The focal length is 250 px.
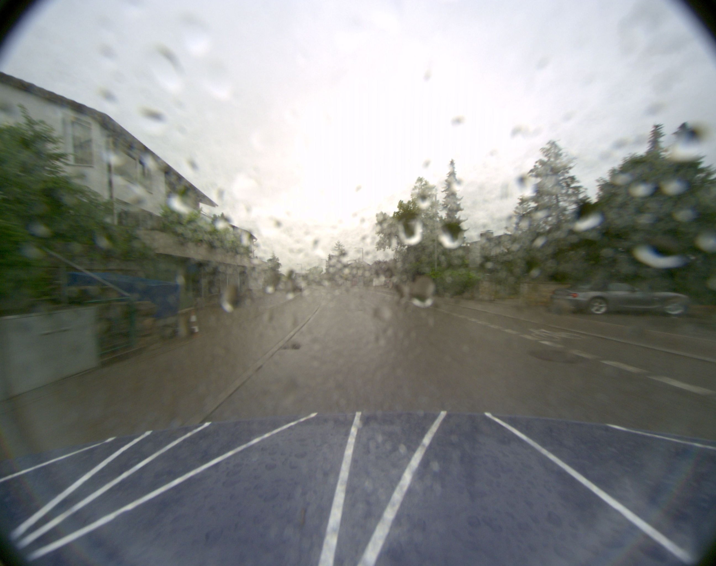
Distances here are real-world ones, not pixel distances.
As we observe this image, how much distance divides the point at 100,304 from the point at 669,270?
18954 millimetres

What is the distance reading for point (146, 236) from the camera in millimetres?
9389

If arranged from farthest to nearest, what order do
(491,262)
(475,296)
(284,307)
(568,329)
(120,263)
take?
(491,262) > (475,296) > (284,307) > (120,263) > (568,329)

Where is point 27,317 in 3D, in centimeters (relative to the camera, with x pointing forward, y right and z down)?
(398, -525, 49)

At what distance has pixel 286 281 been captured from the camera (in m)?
32.8

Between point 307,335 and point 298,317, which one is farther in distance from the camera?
point 298,317

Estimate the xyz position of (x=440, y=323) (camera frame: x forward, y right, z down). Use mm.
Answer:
(9181, 2945, 1372)

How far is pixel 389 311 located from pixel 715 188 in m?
13.6

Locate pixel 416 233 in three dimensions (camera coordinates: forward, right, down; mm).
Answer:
(23040, 5213, -4807)

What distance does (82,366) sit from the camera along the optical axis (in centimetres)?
412

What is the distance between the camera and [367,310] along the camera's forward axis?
1366 centimetres

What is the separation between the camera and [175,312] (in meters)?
7.29

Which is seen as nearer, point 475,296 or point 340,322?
point 340,322

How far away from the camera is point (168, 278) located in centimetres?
1092

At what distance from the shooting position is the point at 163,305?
22.1 ft

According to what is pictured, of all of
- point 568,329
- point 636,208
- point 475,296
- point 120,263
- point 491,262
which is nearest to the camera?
point 568,329

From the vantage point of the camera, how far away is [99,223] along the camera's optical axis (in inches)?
313

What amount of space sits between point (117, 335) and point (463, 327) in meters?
9.03

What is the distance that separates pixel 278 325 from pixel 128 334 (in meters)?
5.01

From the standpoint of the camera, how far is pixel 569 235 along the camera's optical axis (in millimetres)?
11437

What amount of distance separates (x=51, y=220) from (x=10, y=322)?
5.02 metres

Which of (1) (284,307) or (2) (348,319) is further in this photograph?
(1) (284,307)

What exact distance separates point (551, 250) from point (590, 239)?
151 centimetres
